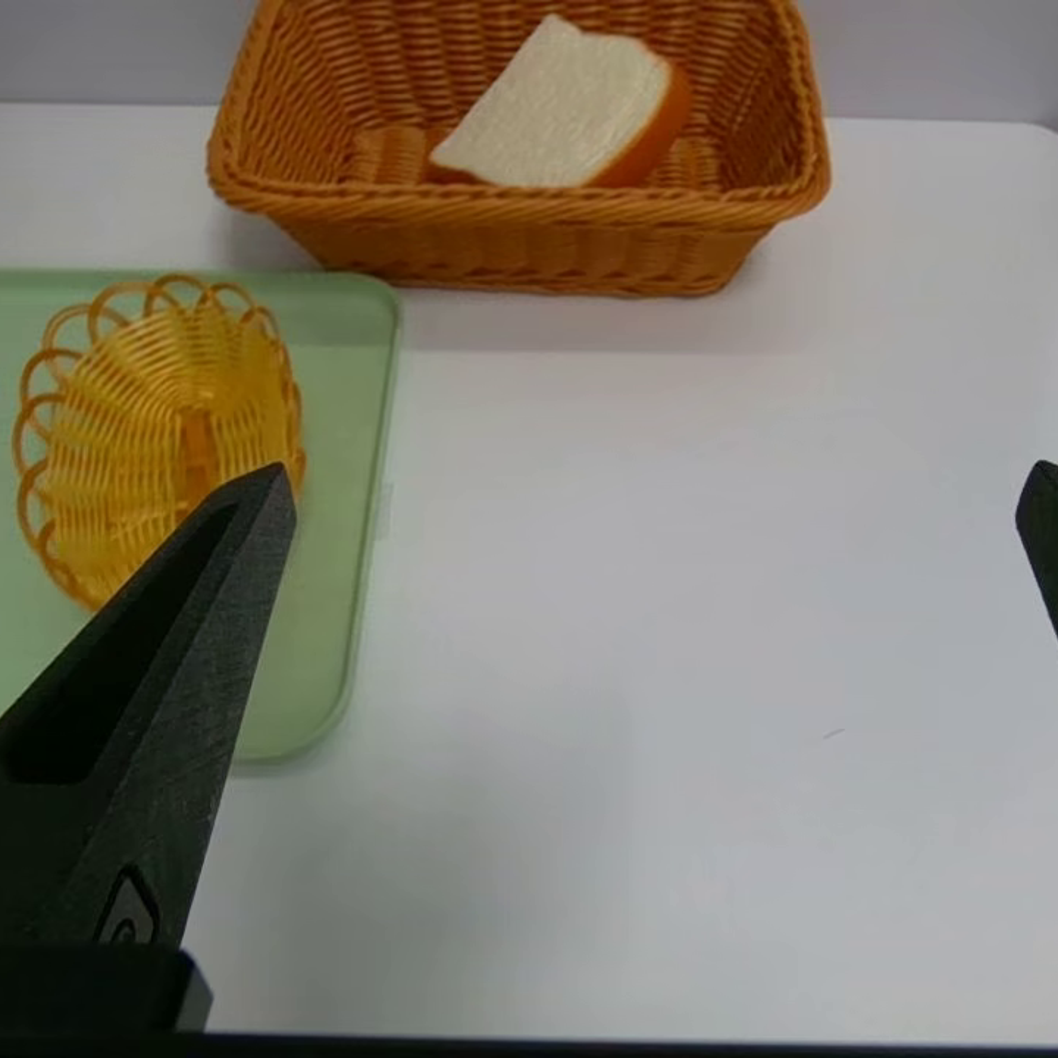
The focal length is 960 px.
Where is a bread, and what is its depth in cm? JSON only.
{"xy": [572, 122], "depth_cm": 47.3}
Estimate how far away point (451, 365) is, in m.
0.491
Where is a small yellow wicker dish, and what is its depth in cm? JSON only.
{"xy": [160, 398], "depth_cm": 45.6}
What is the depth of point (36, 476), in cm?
39.0
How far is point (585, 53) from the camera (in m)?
0.493
